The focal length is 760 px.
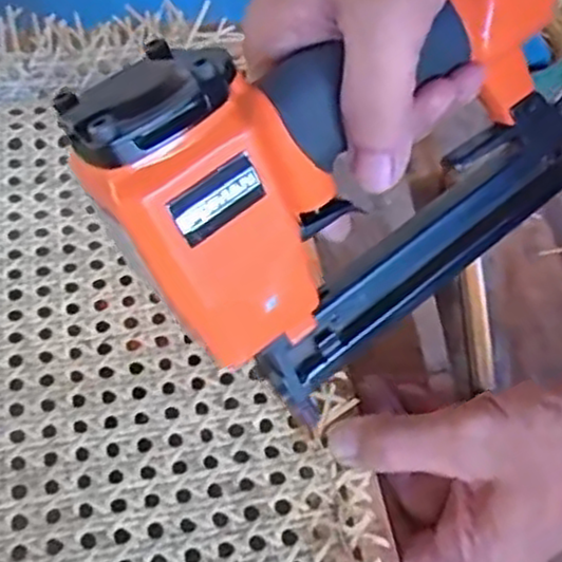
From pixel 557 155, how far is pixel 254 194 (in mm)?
178

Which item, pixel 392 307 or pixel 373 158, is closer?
pixel 373 158

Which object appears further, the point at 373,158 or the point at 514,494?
the point at 514,494

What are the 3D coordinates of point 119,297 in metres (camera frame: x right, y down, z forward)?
(-0.084, 0.008, 0.398)

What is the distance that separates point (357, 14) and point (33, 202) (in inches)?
10.00

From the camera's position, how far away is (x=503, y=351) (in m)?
0.510

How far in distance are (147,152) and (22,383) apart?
0.188 meters

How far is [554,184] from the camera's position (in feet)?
1.159

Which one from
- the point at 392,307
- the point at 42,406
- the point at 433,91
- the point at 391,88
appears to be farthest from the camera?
the point at 42,406

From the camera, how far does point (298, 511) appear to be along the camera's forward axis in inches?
13.52

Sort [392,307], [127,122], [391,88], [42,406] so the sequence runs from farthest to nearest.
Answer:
[42,406]
[392,307]
[391,88]
[127,122]

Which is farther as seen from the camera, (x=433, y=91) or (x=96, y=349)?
(x=96, y=349)

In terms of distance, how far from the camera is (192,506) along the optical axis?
1.124ft

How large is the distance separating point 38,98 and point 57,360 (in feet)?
0.601

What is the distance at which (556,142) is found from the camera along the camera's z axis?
13.72 inches

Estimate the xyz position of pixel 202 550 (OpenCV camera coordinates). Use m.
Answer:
(-0.034, 0.116, 0.333)

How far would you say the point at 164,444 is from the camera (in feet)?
1.168

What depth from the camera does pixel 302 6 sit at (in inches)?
10.27

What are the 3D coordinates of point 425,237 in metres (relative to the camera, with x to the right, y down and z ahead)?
(0.063, -0.019, 0.331)

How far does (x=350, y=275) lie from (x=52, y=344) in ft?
0.516

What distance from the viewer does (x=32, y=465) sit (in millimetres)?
348

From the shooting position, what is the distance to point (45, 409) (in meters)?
0.363

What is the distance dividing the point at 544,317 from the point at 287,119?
1.095 feet
